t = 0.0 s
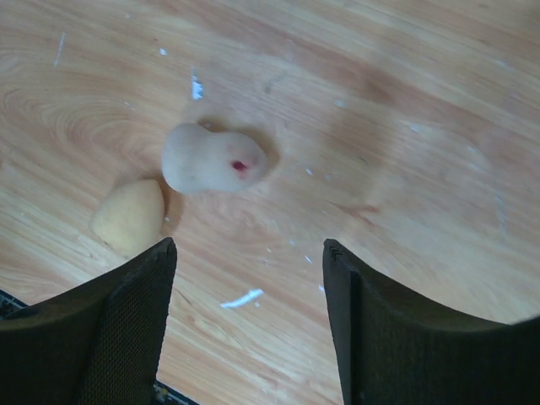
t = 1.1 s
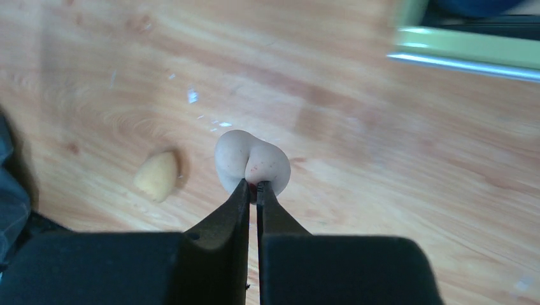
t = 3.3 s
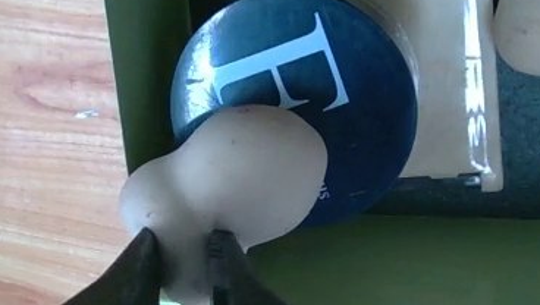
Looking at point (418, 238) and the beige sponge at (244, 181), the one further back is point (418, 238).
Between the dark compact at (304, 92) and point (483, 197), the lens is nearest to the dark compact at (304, 92).
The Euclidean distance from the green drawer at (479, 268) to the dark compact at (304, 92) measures 0.067m.
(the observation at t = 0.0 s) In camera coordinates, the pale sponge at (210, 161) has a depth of 0.182m.
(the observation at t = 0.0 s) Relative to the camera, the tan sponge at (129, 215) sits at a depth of 0.206m.
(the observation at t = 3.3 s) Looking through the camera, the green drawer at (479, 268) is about 0.171m away.
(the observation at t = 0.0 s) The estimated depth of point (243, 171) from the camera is 0.184m.
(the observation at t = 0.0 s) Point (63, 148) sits 0.241m from the camera.
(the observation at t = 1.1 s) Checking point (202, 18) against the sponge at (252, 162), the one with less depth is the sponge at (252, 162).
